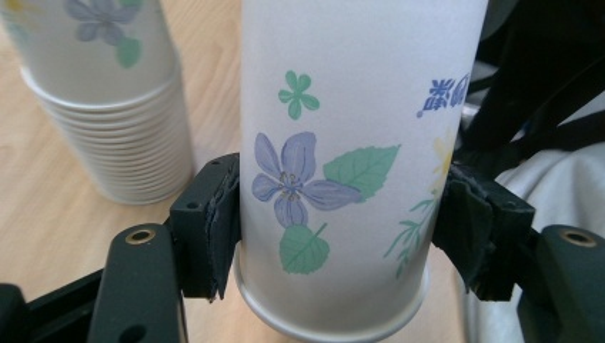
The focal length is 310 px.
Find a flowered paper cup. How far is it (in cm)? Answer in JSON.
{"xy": [343, 163], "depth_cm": 6.6}
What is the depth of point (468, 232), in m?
0.079
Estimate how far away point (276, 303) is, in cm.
8.4
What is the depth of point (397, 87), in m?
0.059
